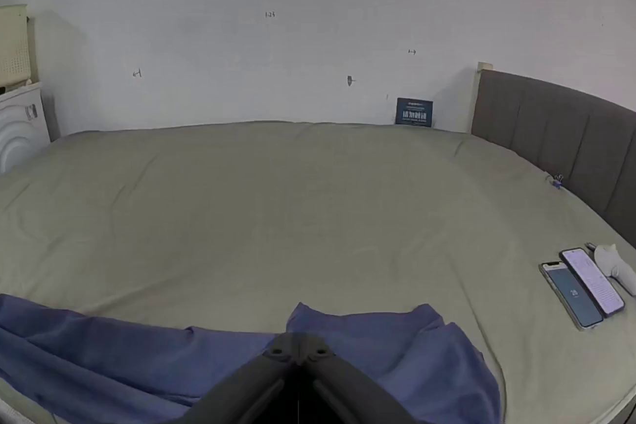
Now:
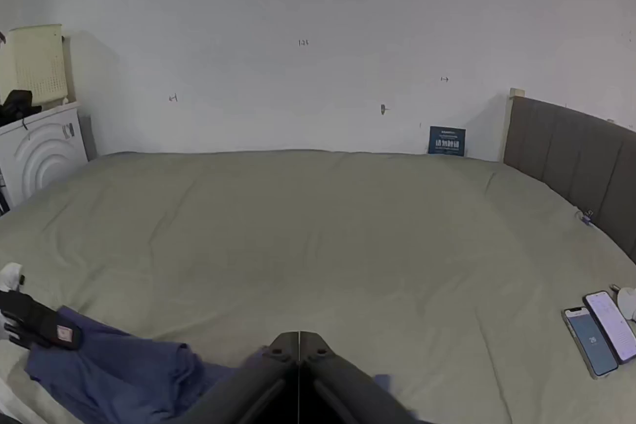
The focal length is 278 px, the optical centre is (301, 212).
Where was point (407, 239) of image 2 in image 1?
[375, 198]
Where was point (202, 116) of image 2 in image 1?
[166, 91]
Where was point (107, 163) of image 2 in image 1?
[69, 143]
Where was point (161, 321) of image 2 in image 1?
[120, 286]
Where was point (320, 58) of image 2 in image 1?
[287, 30]
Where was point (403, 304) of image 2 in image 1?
[375, 258]
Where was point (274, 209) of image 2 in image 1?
[238, 174]
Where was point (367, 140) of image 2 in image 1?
[334, 112]
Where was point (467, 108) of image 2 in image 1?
[434, 81]
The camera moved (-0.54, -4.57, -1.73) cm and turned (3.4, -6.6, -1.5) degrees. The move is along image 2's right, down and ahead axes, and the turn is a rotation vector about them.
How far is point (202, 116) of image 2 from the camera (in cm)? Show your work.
In image 1: (166, 91)
Lens distortion: too large to triangulate
Depth by eye ~ 120.1 cm
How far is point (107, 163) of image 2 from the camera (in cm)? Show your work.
In image 1: (69, 143)
Lens distortion: too large to triangulate
Depth by eye ~ 108.3 cm
